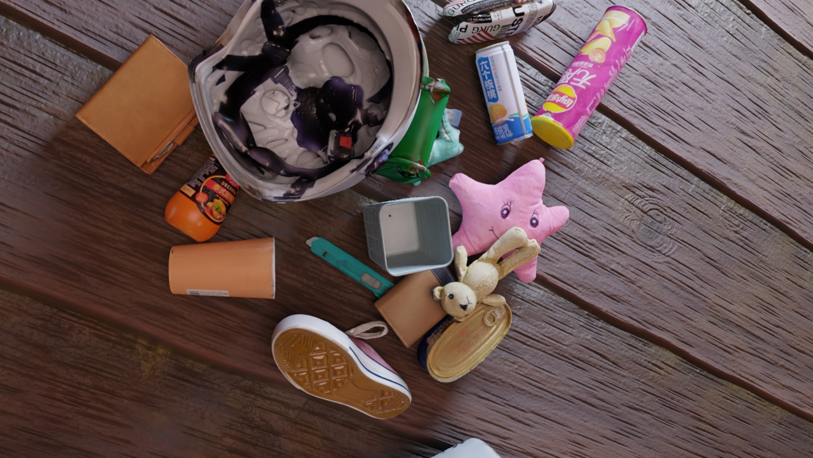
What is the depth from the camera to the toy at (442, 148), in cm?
80.6
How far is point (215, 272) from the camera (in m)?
0.681
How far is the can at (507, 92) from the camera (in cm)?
82.0
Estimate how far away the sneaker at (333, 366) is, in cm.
76.9
